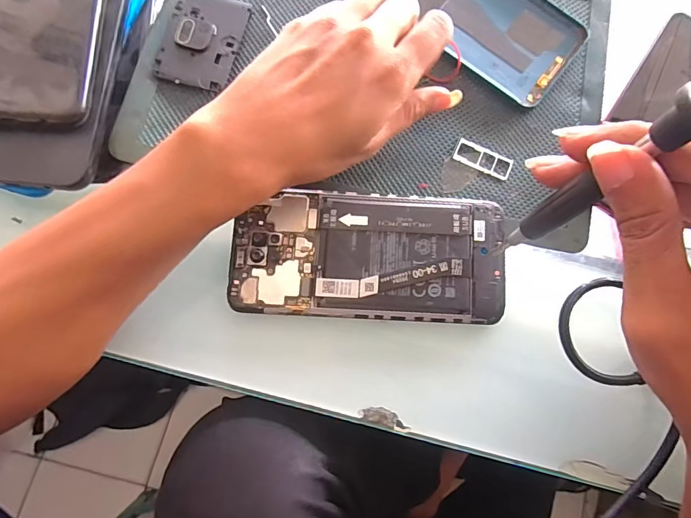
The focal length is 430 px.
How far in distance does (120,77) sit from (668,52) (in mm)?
349

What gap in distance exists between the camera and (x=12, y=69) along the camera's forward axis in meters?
0.242

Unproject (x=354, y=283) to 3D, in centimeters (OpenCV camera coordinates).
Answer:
(0.6, 1.4, 24.5)

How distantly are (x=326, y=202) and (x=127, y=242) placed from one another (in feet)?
0.346

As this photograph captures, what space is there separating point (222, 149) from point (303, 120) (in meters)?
0.041

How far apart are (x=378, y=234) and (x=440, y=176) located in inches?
2.26

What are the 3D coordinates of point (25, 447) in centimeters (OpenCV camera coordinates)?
(-84.6, 50.0, 119.9)

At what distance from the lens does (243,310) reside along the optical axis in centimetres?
24.9

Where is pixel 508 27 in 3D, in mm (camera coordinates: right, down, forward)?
(110, -156, 282)

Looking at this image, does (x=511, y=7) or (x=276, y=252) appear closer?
(x=276, y=252)

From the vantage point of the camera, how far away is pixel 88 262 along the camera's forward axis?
203 millimetres

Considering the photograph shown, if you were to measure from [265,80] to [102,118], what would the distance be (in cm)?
10.8

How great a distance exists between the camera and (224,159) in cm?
20.3

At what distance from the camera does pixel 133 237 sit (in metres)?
0.203

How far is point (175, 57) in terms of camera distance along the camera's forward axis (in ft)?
0.908

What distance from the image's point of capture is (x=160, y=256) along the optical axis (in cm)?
21.3

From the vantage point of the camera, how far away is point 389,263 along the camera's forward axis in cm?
24.7

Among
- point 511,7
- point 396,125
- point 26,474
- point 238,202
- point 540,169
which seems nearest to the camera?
point 540,169

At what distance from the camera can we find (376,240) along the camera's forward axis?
0.250 metres

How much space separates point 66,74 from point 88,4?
0.151 ft

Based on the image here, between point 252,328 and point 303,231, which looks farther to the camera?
point 252,328

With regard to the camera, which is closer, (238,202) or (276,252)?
(238,202)

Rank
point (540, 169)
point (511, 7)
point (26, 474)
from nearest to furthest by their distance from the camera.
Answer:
1. point (540, 169)
2. point (511, 7)
3. point (26, 474)
